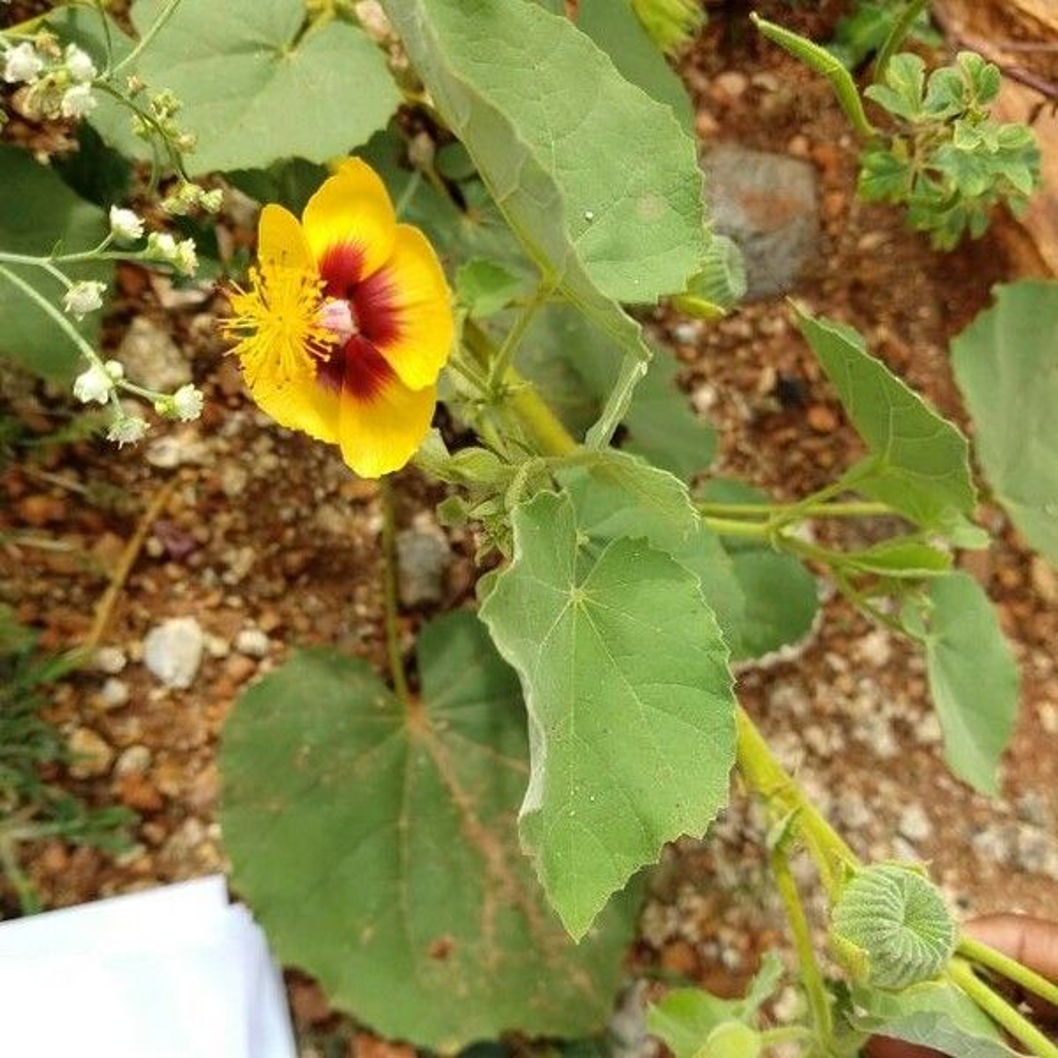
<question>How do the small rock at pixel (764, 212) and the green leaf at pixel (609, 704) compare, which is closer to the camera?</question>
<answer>green leaf</answer>
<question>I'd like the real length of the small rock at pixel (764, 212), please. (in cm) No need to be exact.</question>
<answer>3</answer>
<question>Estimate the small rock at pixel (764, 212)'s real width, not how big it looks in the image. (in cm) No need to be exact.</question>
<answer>2</answer>
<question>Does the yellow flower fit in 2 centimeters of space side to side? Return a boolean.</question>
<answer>False</answer>
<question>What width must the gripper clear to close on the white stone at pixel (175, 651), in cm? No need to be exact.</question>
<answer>1</answer>
